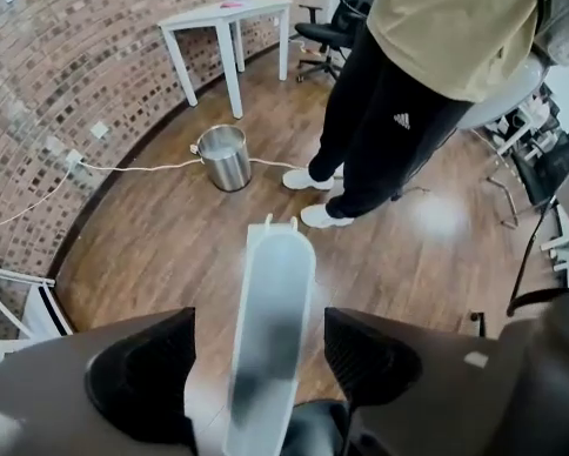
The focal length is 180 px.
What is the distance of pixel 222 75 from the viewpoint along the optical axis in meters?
1.381

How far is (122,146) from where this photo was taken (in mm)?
904

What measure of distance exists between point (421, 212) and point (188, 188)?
149.8 cm

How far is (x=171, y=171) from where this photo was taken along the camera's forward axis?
3.338ft

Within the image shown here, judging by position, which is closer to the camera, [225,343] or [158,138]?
[225,343]

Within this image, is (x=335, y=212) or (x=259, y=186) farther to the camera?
(x=259, y=186)

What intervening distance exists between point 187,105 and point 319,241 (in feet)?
5.139

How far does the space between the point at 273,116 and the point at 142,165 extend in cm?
105.3

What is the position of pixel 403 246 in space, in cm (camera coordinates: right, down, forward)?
(69.8, 10.6, 95.5)

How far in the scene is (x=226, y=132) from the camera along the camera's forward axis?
843 mm

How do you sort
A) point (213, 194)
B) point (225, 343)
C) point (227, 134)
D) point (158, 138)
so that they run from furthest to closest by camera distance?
point (158, 138), point (213, 194), point (227, 134), point (225, 343)

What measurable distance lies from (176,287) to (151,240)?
1.074 ft

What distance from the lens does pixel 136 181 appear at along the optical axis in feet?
3.201

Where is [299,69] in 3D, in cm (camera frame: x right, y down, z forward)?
(20.5, -171.6, 156.3)

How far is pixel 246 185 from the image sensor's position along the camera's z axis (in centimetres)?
100.8

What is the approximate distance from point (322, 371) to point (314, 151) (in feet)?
4.142

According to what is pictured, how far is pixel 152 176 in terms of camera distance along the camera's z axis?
3.261ft

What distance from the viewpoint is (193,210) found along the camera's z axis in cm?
93.4

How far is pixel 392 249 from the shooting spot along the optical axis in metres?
0.944

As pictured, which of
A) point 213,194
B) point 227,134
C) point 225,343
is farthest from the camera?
point 213,194

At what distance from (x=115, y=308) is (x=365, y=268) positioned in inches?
55.39

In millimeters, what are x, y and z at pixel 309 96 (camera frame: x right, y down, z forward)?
(247, -1151, 1364)

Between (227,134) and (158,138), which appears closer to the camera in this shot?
(227,134)
